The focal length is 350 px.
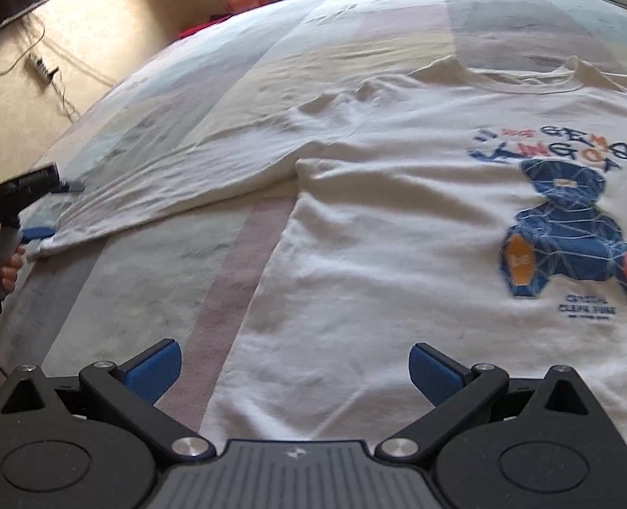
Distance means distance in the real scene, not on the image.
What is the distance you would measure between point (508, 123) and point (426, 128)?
76 millimetres

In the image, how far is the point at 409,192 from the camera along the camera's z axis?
244 millimetres

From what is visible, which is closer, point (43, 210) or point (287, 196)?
point (287, 196)

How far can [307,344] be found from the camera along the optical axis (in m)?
0.19

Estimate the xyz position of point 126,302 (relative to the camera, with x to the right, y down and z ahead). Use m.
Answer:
(-0.160, 0.041, 0.273)

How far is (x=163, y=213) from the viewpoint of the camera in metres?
0.34

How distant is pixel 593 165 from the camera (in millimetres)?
202

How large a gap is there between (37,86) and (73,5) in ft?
1.95

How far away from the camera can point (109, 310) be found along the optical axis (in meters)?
0.27

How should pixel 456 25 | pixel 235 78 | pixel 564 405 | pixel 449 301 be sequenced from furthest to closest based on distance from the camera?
pixel 235 78
pixel 456 25
pixel 449 301
pixel 564 405

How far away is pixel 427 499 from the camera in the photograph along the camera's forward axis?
44 mm

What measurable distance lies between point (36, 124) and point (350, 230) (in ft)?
6.08

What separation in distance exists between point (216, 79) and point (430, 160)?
500mm

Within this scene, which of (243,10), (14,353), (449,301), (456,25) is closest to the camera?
(449,301)

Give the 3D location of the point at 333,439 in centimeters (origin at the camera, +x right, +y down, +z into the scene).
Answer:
(1.0, 8.9, 15.5)

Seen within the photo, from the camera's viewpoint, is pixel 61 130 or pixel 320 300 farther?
pixel 61 130

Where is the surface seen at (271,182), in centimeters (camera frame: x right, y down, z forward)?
(-3.7, -6.3, 30.9)

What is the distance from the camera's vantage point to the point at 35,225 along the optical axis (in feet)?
1.62

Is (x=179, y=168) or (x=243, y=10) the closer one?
(x=179, y=168)

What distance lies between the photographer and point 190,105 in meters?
0.54

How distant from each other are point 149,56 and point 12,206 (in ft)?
7.14

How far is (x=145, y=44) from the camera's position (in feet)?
6.09

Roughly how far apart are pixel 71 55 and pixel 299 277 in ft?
6.84
